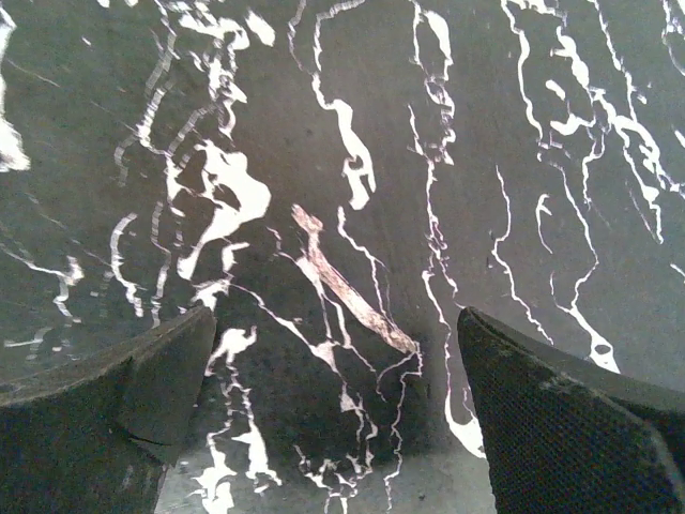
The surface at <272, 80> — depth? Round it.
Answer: 7in.
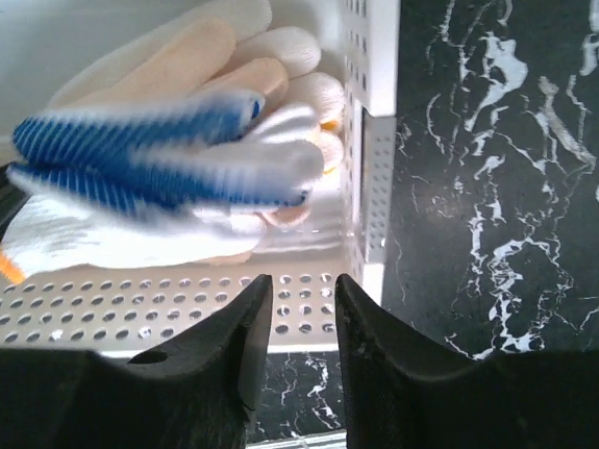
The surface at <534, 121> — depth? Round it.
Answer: 10in.
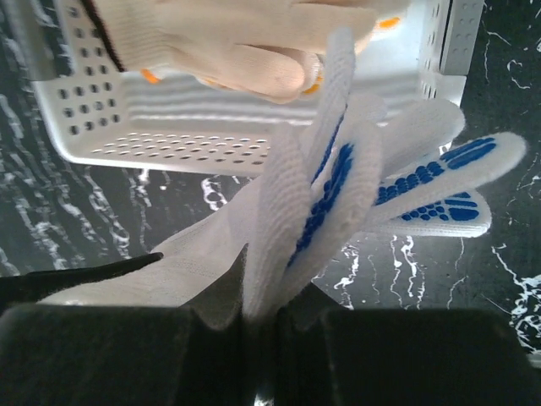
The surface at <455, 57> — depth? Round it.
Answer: 6in.
